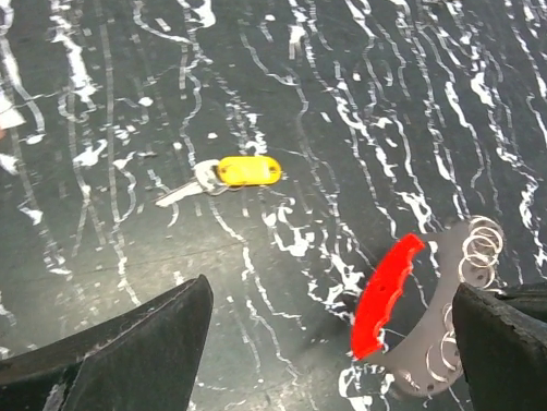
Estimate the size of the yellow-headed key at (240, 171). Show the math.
Actual span: about 4.9 cm
Opposite edges: (217, 171), (281, 171)
Span in pixels = 281 - 217 = 64 px
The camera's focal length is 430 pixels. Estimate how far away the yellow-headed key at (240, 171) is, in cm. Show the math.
Depth = focal length * actual span / span in pixels = 430 * 4.9 / 64 = 32.9 cm
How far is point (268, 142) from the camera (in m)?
0.332
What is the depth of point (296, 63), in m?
0.362
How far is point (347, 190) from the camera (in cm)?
35.9
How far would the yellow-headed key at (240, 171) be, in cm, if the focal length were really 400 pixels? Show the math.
Depth = focal length * actual span / span in pixels = 400 * 4.9 / 64 = 30.6 cm
